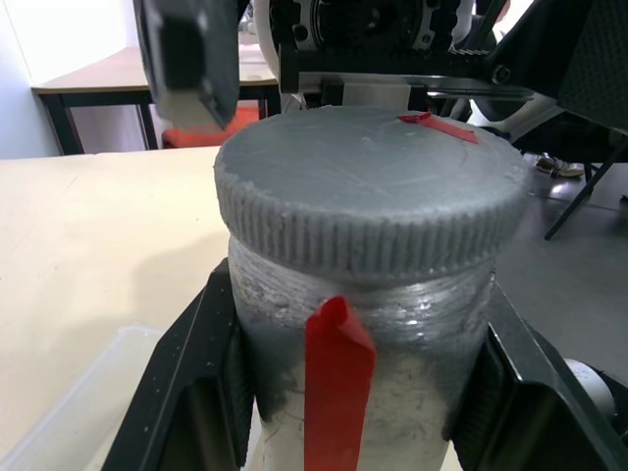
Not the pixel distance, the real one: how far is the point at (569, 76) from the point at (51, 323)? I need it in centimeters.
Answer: 37.6 cm.
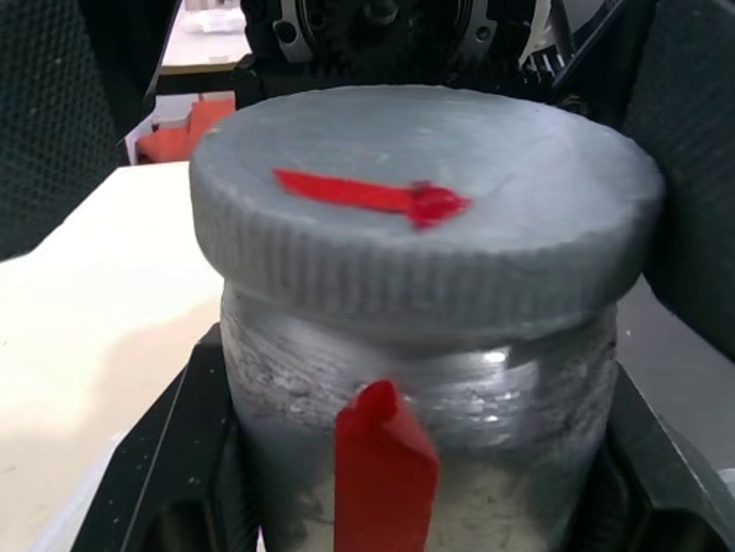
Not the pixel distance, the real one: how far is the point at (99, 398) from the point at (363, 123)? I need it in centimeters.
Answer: 31.6 cm.
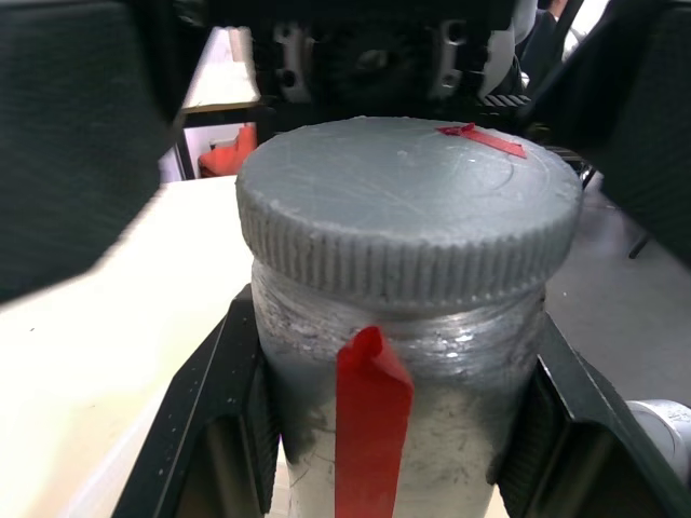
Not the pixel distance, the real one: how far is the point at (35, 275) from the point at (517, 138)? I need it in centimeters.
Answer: 7.7 cm.
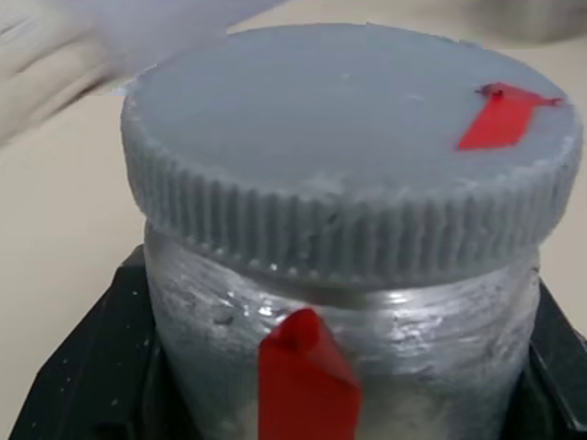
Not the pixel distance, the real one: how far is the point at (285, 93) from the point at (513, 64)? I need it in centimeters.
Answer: 2.9 cm.
